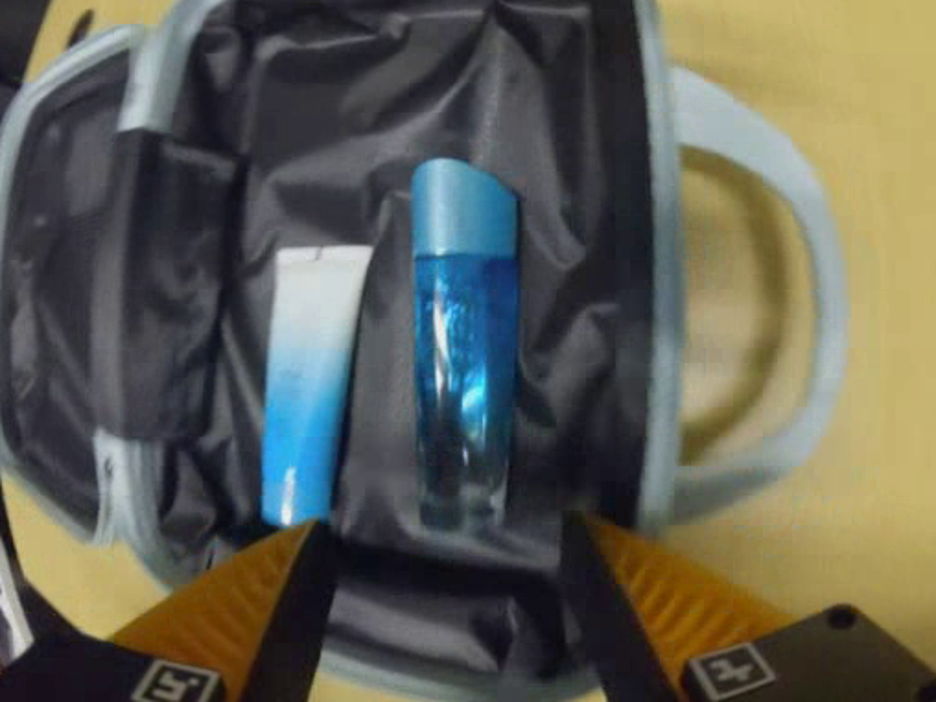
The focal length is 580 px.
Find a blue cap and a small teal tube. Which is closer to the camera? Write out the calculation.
Blue cap: pixel (467, 207), depth ~ 20.0 cm
Small teal tube: pixel (319, 271), depth ~ 24.7 cm
Comparison: 20.0 < 24.7
Closer: blue cap
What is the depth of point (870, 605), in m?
0.169
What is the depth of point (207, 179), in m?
0.269
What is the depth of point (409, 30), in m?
0.240
